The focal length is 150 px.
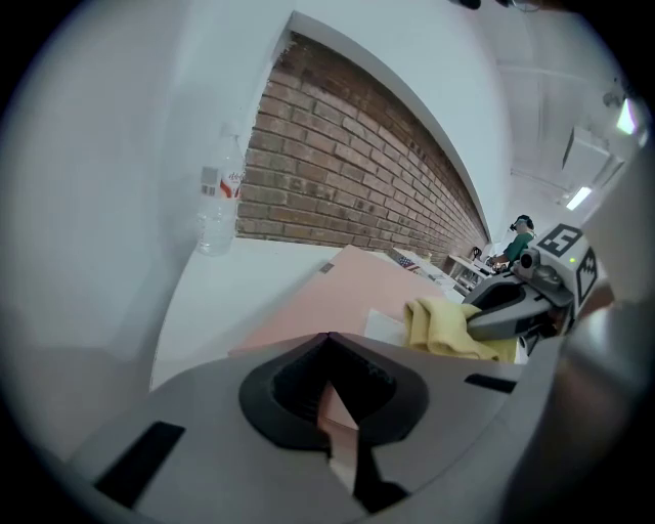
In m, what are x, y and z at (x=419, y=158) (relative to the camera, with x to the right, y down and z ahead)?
(0.535, -0.580, 0.710)

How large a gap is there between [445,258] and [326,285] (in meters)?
2.098

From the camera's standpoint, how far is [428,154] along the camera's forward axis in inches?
28.43

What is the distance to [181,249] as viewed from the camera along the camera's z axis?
0.286 metres

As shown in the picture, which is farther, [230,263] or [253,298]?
[230,263]

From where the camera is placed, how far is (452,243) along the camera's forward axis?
1.543m

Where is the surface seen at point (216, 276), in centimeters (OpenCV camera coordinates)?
(-16.6, 2.7, 20.7)

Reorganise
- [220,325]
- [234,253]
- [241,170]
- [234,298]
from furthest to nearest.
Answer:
[234,253], [241,170], [234,298], [220,325]

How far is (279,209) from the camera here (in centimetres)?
54.5

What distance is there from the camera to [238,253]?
285 mm

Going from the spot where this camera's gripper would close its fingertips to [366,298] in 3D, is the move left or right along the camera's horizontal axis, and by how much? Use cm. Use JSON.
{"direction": "right", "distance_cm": 4.1}

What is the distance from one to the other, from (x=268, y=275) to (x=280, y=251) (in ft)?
0.341

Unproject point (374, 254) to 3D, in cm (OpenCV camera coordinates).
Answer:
(18.5, -2.0, 57.2)

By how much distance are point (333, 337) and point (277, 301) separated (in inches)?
5.24

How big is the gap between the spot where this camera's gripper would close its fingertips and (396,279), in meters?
0.183

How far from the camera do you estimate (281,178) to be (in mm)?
494

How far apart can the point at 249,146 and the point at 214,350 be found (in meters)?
0.539

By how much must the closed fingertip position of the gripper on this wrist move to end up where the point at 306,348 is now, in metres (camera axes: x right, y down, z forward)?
(-0.019, -0.001, -0.026)

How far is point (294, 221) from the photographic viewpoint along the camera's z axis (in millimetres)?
595

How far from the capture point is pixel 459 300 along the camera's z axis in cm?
42.9

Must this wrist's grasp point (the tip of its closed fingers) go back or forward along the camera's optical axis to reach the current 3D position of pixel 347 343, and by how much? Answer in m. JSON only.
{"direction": "back", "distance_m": 0.021}

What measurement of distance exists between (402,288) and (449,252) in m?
2.007

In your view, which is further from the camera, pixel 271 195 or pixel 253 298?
pixel 271 195

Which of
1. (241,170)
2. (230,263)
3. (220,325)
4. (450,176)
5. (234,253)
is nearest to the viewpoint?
(220,325)

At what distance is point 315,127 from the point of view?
1.464ft

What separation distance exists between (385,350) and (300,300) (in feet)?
0.292

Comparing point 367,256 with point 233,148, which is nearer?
point 233,148
